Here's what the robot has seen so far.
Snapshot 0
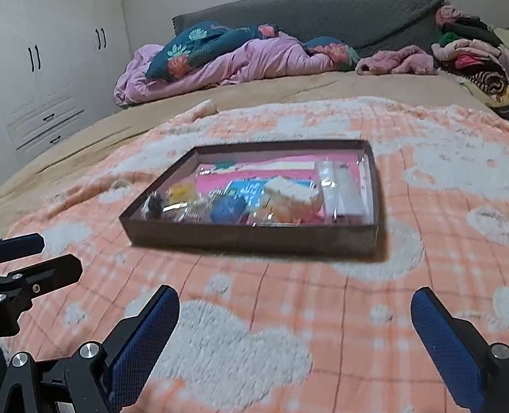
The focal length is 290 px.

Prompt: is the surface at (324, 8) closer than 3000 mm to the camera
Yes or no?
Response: yes

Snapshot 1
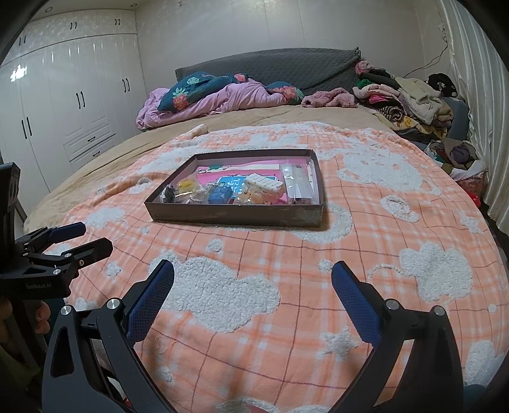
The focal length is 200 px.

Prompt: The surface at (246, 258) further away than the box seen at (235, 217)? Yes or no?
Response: no

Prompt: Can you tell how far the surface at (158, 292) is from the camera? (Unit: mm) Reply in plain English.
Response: About 87 mm.

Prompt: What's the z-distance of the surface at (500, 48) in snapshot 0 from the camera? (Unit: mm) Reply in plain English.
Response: The surface at (500, 48) in snapshot 0 sits about 994 mm away.

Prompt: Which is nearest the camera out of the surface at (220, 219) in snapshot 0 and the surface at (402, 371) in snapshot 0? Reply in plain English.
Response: Going with the surface at (402, 371) in snapshot 0.

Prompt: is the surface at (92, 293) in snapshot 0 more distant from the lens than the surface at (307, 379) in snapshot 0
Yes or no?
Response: yes

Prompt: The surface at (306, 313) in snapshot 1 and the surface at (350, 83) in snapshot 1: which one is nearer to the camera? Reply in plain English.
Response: The surface at (306, 313) in snapshot 1 is the nearer one.

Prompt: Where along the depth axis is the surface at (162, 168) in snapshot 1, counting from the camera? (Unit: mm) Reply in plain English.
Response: Depth: 551 mm.

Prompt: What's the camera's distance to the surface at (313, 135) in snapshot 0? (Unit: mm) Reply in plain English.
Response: It's 558 mm away.

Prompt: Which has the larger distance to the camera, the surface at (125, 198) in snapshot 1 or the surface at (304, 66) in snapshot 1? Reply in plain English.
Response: I'd go with the surface at (304, 66) in snapshot 1.

